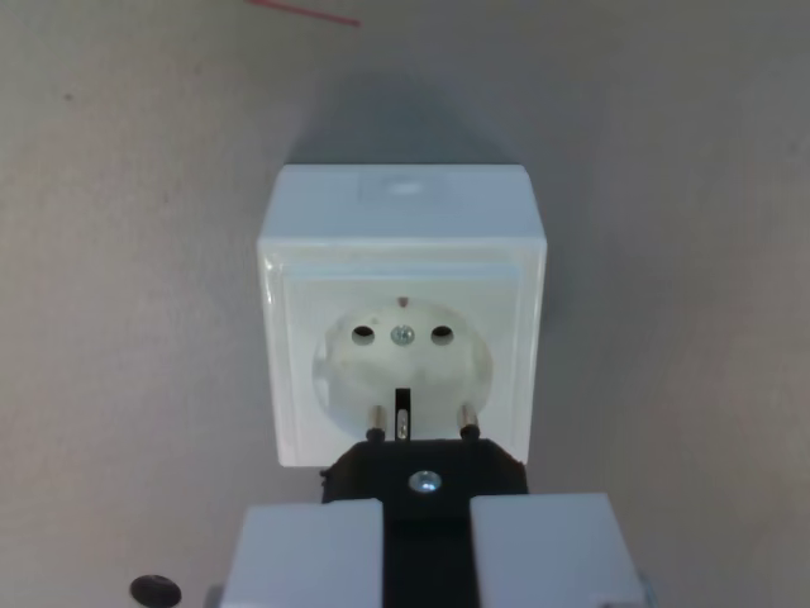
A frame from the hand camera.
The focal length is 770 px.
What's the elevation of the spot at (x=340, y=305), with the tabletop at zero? 5.0 cm.
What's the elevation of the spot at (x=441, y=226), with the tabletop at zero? 4.0 cm.
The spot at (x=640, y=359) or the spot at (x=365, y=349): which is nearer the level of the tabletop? The spot at (x=640, y=359).
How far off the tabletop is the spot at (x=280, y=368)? 4.9 cm.
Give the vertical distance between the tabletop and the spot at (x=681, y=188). 0.0 cm.
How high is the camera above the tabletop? 19.3 cm.
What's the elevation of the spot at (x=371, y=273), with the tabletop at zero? 5.0 cm.
